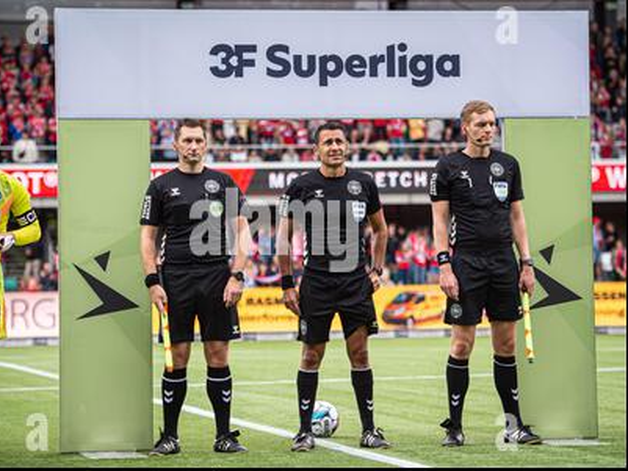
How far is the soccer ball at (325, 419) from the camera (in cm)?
1038.3
